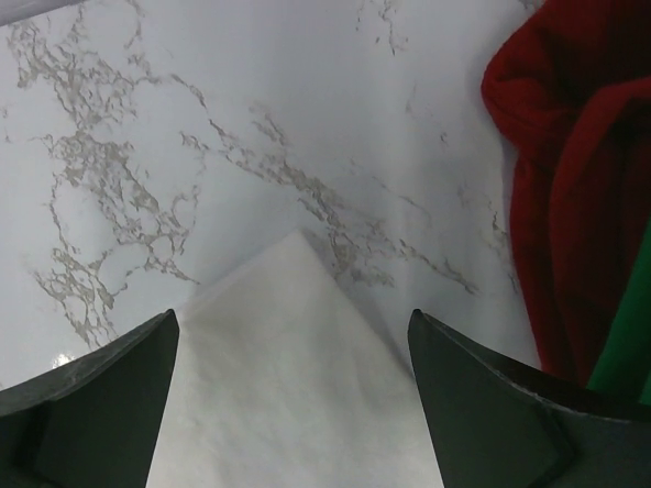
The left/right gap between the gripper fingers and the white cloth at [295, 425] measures 1 millimetre right.
